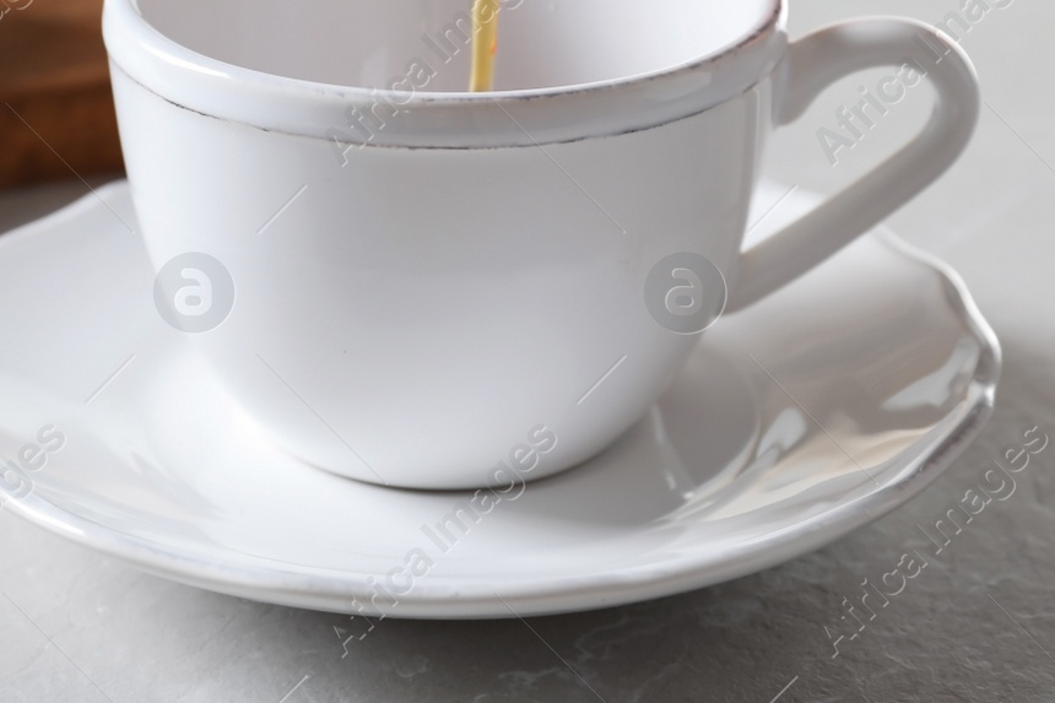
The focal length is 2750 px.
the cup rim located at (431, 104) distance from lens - 35 centimeters
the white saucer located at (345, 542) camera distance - 37 centimeters
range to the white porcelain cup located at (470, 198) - 36 centimeters
